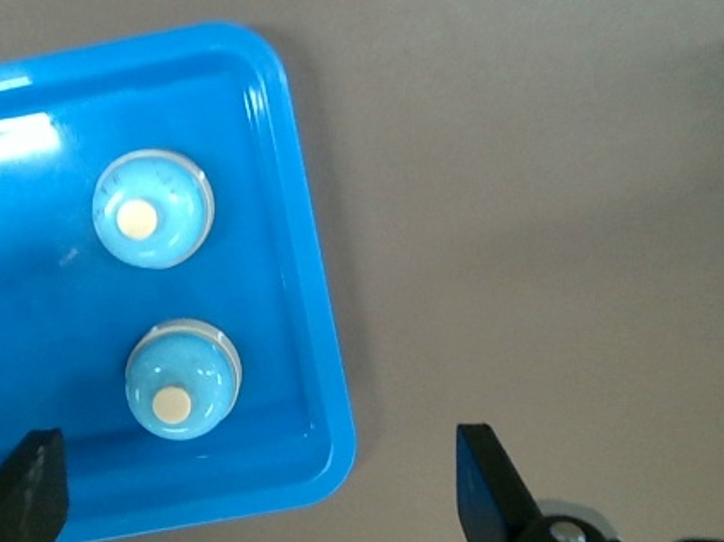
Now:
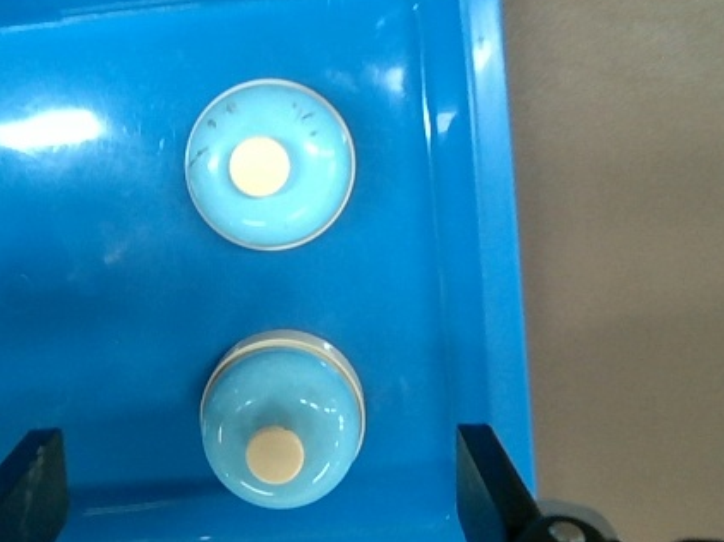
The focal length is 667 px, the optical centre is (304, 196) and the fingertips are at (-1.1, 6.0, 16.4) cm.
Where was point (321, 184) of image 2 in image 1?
[183, 222]
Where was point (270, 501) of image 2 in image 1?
[174, 435]
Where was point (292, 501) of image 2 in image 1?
[190, 433]
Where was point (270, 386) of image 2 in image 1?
[168, 359]
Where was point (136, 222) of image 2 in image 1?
[67, 257]
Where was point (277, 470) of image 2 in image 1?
[174, 414]
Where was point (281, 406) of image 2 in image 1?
[175, 371]
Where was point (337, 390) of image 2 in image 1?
[213, 356]
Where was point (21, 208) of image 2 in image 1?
out of view
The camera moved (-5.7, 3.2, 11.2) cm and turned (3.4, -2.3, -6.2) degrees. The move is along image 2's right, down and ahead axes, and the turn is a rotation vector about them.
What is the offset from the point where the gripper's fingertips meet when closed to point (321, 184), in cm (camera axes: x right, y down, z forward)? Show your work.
Match in image 1: (183, 222)
Lens distortion: small
With the camera's turn undone = (183, 222) rotated by (-3.4, 2.3, 6.2) degrees = (206, 250)
Shift in x = 206 - 321 = -115 px
Pixels from centre = 206 - 304 = -98 px
Depth = (focal length × move right - pixels from centre × move ahead) / shift = (667 × (-5.7) - (-98) × 11.2) / (-115) = (-3801.9 - (-1097.6)) / (-115) = -2704.3 / (-115) = 23.5 cm
Right of the camera = (x - centre x) × depth / focal length = (321 - 304) × 23.5 / 667 = 0.6 cm
Down from the camera = (y - centre y) × depth / focal length = (184 - 196) × 23.5 / 667 = -0.4 cm
Offset = (right, down, depth) - fingertips = (0.6, -0.4, 23.5) - (-1.1, 6.0, 16.4) = (1.7, -6.4, 7.1) cm
Would closing now pinch that exact spot? no
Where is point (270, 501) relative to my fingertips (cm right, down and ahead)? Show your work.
Match in image 1: (174, 435)
Lens distortion: small
With the camera's turn undone = (174, 435) rotated by (-3.4, 2.3, 6.2) degrees = (171, 464)
Shift in x = 171 - 270 = -99 px
Pixels from centre = 171 - 304 = -133 px
Depth = (focal length × move right - pixels from centre × move ahead) / shift = (667 × (-5.7) - (-133) × 11.2) / (-99) = (-3801.9 - (-1489.6)) / (-99) = -2312.3 / (-99) = 23.4 cm
Right of the camera = (x - centre x) × depth / focal length = (270 - 304) × 23.4 / 667 = -1.2 cm
Down from the camera = (y - centre y) × depth / focal length = (501 - 196) × 23.4 / 667 = 10.7 cm
Offset = (right, down, depth) - fingertips = (-1.2, 10.7, 23.4) - (-1.1, 6.0, 16.4) = (-0.1, 4.7, 7.0) cm
Would closing now pinch that exact spot? no
